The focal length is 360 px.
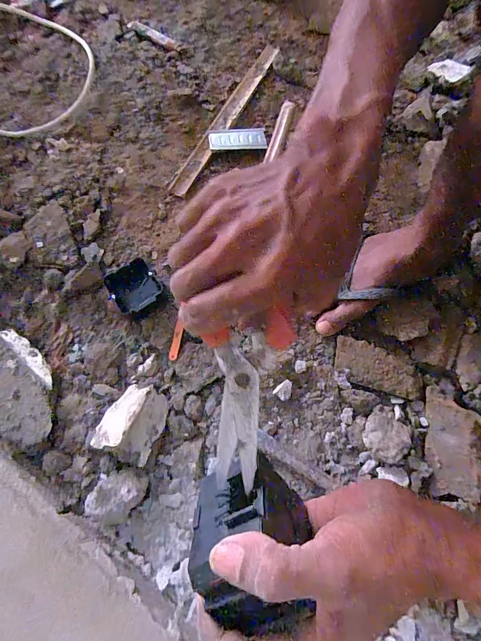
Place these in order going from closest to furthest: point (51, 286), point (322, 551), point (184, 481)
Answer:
point (322, 551), point (184, 481), point (51, 286)

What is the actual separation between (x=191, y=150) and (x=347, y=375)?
44.9 centimetres

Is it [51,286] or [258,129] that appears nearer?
[51,286]

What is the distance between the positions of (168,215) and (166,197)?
33 mm

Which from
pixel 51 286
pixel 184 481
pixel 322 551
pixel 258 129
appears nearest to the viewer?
pixel 322 551

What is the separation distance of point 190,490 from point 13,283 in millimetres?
379

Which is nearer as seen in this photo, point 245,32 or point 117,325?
point 117,325

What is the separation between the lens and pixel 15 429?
449mm

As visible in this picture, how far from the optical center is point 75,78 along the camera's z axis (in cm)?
61.2

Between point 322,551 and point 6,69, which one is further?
point 6,69

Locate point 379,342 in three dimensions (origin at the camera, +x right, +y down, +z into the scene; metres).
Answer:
(0.199, 0.030, 0.510)

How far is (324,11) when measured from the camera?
2.146ft

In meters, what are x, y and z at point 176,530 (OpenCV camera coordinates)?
(-0.076, 0.249, 0.457)

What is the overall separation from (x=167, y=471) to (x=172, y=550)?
8.3 cm

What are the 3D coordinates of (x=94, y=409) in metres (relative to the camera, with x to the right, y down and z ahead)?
(-0.197, 0.118, 0.499)

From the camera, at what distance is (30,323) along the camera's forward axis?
1.715 ft

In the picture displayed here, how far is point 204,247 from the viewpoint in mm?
196

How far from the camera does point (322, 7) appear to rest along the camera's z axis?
2.166 feet

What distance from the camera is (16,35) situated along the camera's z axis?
1.989ft

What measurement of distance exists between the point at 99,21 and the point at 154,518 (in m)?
0.843

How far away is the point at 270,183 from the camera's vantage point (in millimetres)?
189

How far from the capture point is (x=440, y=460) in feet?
1.534

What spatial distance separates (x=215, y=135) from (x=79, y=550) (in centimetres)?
59.1
